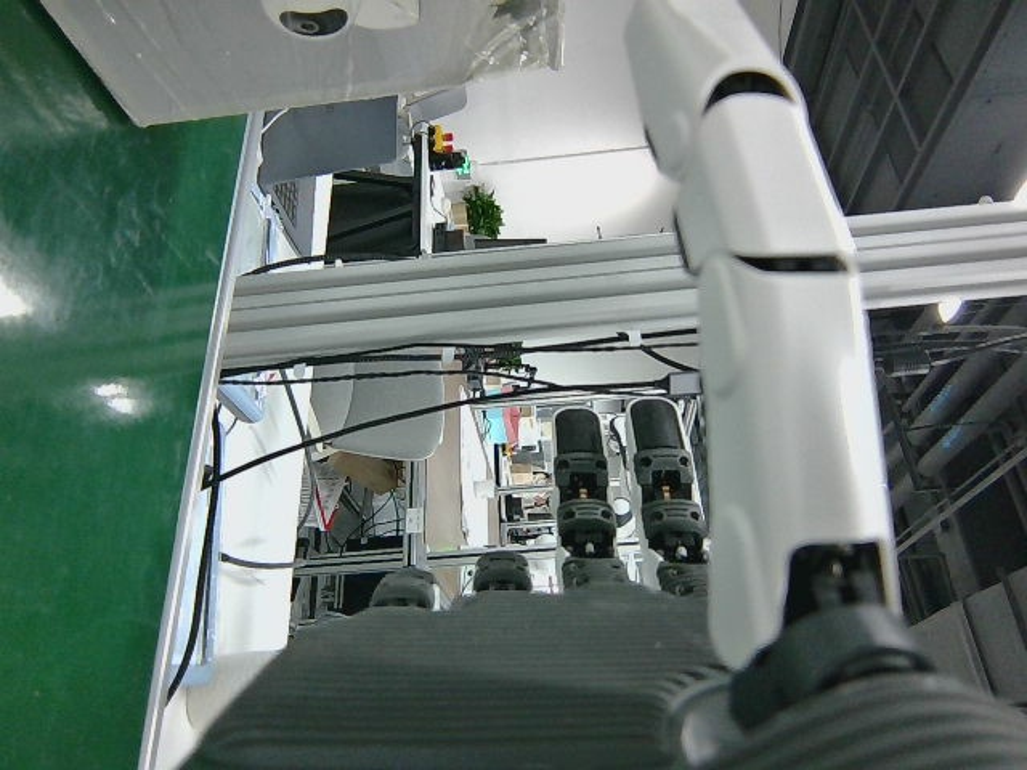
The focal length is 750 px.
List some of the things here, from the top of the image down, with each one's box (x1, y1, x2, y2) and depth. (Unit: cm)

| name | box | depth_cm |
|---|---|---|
| white cardboard box | [42, 0, 563, 127] | 25.7 |
| silver aluminum beam | [225, 204, 1027, 367] | 49.9 |

